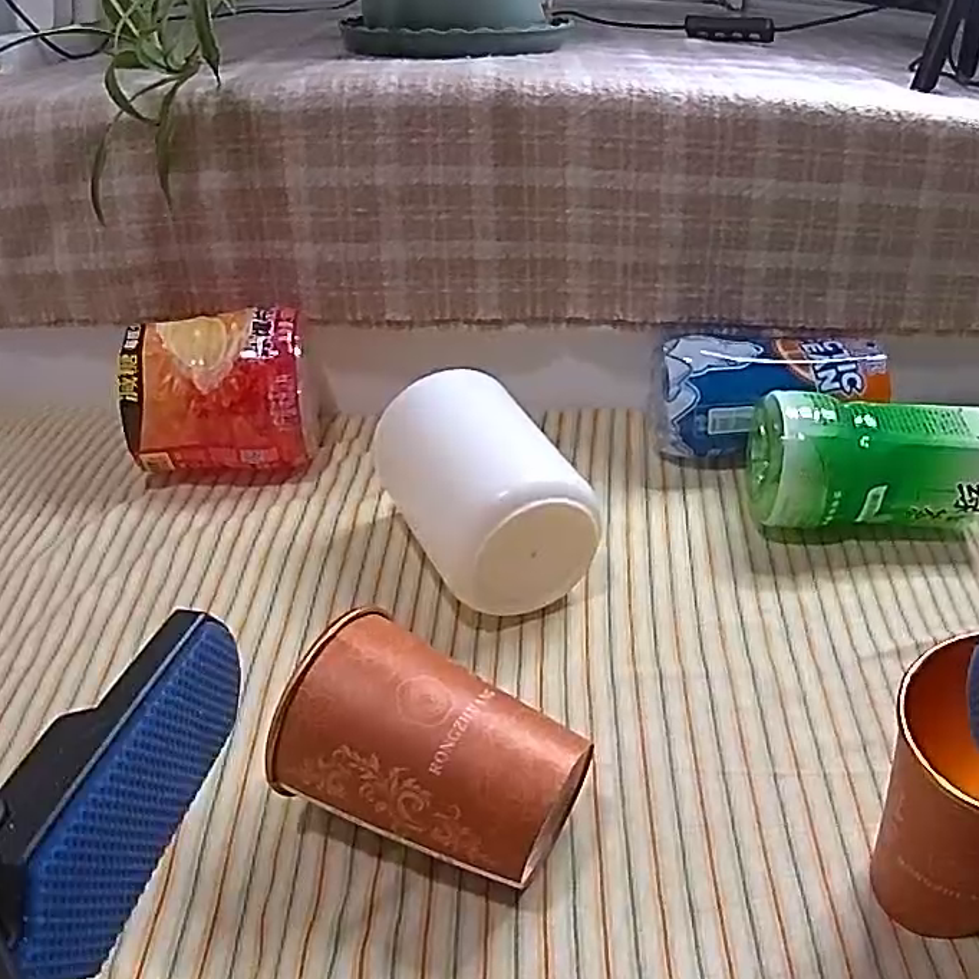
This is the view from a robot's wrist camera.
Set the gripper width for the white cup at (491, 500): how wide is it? 6.9 centimetres.
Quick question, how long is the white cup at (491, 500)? 11.4 centimetres.
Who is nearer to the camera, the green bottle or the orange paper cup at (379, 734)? The orange paper cup.
